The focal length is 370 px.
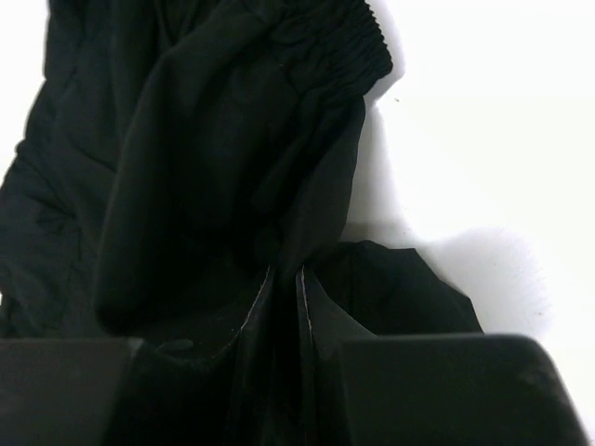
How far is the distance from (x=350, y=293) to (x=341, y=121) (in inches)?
3.69

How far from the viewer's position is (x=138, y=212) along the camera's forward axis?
155mm

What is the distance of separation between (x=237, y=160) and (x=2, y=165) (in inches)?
15.83

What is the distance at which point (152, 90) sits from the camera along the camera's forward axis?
0.151 metres

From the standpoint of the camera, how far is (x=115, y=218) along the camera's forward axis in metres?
0.151

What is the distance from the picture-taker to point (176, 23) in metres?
0.202

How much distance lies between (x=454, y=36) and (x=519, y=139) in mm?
58

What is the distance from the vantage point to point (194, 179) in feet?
0.579

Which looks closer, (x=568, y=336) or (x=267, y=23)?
(x=267, y=23)

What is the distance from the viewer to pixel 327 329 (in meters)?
0.082

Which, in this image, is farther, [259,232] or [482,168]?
[259,232]

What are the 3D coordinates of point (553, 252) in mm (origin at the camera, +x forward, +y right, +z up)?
(172, 121, -13)

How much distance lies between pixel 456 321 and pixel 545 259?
0.051m

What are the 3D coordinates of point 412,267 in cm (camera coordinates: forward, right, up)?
(19.5, 6.0, -2.2)

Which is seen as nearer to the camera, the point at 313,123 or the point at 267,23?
the point at 267,23

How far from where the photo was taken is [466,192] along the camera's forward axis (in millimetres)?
186

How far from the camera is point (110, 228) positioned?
0.495ft
